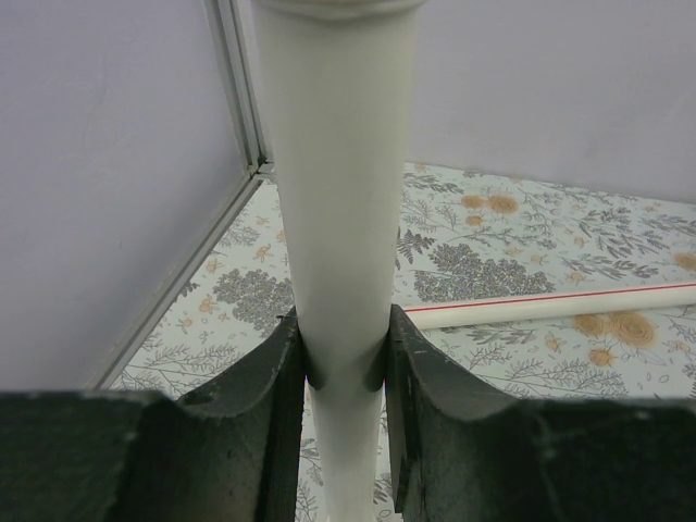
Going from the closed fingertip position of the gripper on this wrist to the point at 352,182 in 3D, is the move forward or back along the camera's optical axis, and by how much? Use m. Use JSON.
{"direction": "back", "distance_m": 0.073}

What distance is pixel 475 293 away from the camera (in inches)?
18.39

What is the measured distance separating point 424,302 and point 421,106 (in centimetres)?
28.8

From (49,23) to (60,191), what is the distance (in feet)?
0.45

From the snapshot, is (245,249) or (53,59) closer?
(53,59)

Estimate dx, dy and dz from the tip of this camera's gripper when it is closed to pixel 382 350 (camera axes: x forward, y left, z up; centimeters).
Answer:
(-2.7, -1.0, -0.6)

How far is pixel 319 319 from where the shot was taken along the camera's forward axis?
105mm

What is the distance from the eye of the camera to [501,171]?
617 mm

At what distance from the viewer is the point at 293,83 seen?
0.216 ft

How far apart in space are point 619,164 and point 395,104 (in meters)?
0.61

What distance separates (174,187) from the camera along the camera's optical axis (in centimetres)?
53.9

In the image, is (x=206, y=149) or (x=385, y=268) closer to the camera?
(x=385, y=268)

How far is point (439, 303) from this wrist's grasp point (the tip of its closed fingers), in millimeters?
314

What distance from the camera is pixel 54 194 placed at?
379 mm

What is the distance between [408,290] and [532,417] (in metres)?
0.43

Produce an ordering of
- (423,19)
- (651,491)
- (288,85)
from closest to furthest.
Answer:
1. (651,491)
2. (288,85)
3. (423,19)

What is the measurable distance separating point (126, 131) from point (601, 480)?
1.686ft

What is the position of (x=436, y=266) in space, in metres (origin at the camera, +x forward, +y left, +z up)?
(0.496, -0.095, -0.006)

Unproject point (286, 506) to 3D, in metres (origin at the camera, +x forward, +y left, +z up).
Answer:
(0.088, 0.014, -0.051)

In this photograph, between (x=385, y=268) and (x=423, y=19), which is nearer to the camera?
(x=385, y=268)

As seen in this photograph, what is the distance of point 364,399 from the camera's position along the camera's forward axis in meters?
0.13

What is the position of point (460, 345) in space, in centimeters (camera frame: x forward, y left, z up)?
(42.1, -10.5, -8.2)

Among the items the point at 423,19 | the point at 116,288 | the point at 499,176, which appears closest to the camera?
the point at 116,288

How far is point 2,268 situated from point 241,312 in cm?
20.7

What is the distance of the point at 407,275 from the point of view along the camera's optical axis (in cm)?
48.7

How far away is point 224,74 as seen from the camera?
0.59 meters

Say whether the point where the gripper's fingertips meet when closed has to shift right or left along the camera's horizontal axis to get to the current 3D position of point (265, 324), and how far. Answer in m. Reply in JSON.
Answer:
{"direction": "left", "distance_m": 0.090}
